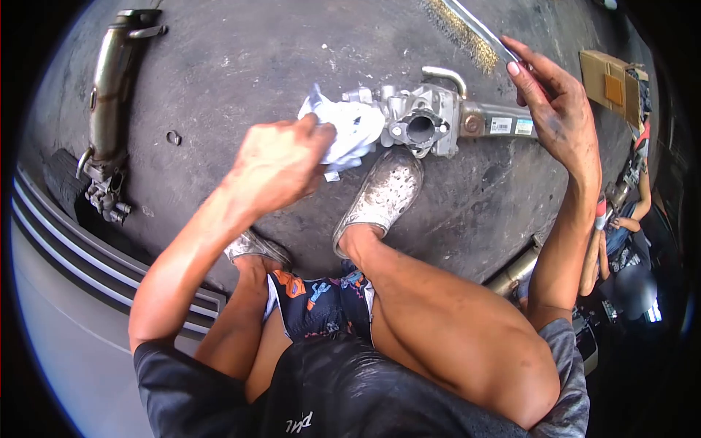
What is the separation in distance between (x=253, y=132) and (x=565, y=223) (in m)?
0.358

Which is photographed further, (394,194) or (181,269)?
(394,194)

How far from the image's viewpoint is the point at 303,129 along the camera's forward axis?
19.7 centimetres

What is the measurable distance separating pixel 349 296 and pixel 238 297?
21.3cm

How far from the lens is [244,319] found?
0.309 meters

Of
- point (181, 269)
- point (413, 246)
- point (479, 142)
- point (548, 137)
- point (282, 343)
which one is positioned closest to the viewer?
point (548, 137)

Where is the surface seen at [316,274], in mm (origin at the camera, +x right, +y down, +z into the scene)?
(-113, 150, 656)

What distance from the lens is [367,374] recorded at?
0.545 feet

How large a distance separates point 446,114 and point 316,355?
13.29 inches

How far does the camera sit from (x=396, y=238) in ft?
1.908

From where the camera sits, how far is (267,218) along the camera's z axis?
49.2 cm

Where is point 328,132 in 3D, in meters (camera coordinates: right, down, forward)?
(-0.027, -0.095, 0.218)

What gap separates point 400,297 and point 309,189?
172 millimetres

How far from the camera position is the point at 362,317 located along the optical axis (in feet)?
1.084

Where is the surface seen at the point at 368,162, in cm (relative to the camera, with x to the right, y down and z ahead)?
(2.8, -12.2, 43.0)

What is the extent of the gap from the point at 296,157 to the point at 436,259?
594mm

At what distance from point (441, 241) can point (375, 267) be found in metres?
0.334

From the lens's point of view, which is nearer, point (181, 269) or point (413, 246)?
point (181, 269)

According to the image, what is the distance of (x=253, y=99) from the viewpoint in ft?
1.019

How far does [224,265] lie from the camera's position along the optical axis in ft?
1.967

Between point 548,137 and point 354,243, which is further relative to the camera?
point 354,243

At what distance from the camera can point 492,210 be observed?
54.9 centimetres

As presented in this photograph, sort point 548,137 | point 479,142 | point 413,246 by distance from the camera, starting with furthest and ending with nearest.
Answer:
point 413,246
point 479,142
point 548,137
